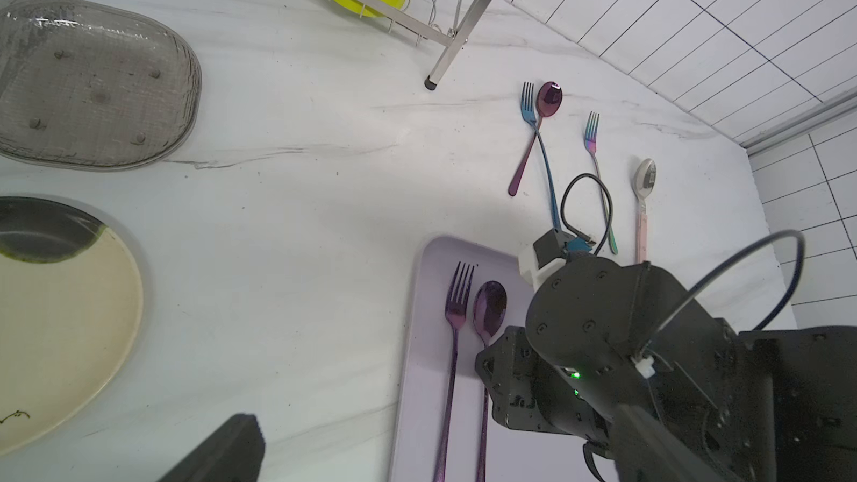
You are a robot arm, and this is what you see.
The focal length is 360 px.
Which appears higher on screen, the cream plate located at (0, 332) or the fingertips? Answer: the cream plate located at (0, 332)
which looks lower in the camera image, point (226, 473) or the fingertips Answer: point (226, 473)
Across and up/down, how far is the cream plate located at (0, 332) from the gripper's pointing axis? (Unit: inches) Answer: left 10.3 inches, down 2.9 inches
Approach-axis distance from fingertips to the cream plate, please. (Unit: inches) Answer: 4.4 inches
